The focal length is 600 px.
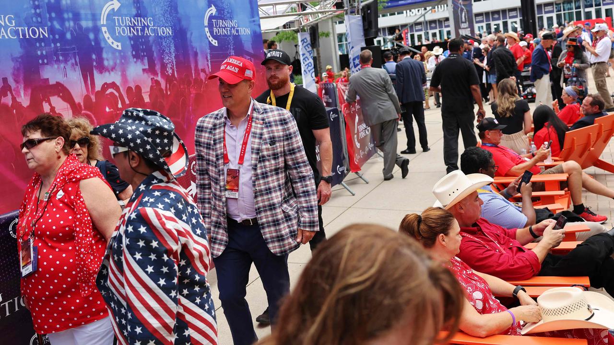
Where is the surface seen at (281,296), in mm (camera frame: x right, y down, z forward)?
(-166, 801, 3869)

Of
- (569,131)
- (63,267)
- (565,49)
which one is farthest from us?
(565,49)

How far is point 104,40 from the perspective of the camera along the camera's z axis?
17.0 feet

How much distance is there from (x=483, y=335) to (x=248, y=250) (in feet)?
4.86

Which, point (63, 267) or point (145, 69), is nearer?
point (63, 267)

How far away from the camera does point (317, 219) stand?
3760mm

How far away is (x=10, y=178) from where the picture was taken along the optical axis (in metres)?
4.27

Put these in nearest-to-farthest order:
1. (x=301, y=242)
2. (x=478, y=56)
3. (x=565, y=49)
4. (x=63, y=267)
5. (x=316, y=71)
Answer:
1. (x=63, y=267)
2. (x=301, y=242)
3. (x=565, y=49)
4. (x=478, y=56)
5. (x=316, y=71)

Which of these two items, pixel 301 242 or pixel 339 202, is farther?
pixel 339 202

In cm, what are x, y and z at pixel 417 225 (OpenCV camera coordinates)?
(64, 31, 348)

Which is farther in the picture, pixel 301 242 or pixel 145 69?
pixel 145 69

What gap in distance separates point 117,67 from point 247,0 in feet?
8.16

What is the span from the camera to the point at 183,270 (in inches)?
96.2

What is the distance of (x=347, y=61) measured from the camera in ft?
149

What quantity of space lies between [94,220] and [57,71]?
6.89 ft

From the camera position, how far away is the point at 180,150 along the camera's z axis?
2648 mm

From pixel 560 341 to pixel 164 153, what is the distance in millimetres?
2195

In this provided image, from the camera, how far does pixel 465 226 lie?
4207 mm

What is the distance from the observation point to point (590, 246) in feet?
13.4

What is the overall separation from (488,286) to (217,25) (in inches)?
174

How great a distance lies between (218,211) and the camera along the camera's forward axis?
372 centimetres

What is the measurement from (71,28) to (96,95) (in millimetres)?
573

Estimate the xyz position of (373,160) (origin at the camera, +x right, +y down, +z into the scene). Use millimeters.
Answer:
(1311, -230, 11727)
